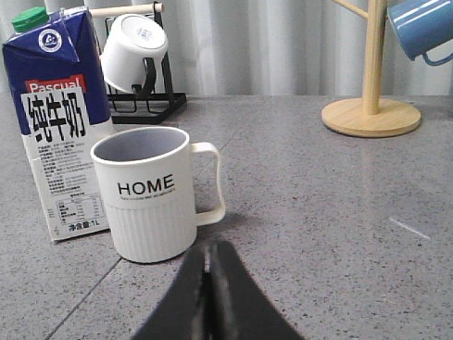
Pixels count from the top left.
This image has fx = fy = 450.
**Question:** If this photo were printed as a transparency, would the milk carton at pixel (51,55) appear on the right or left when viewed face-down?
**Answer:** right

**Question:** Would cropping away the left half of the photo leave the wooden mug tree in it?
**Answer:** yes

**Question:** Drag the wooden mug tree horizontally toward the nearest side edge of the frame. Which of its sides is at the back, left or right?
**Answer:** left

